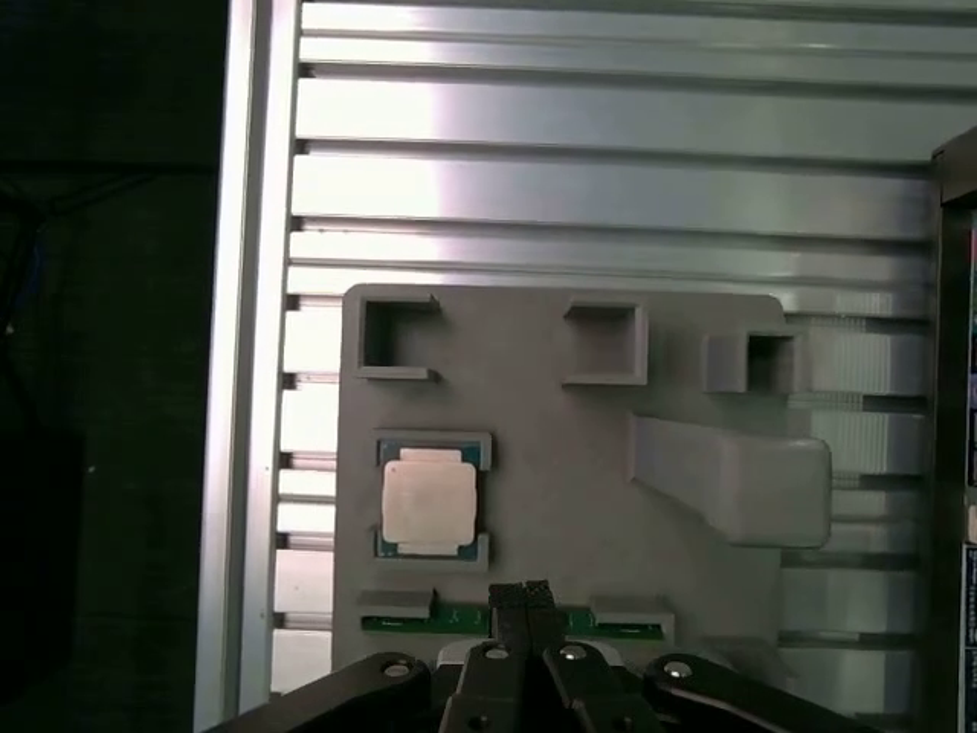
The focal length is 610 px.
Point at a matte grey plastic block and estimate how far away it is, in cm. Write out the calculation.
Pixel: (757, 489)
Opposite edges: (723, 536), (736, 432)
Size in pixels = √((736 − 723)² + (536 − 432)²) = 105 px
Real size ≈ 2.8 cm
Distance from the camera = focal length × real size / size in pixels = 610 × 2.8 / 105 = 16.3 cm
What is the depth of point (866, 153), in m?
0.306
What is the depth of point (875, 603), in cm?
30.1
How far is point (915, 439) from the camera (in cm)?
30.3
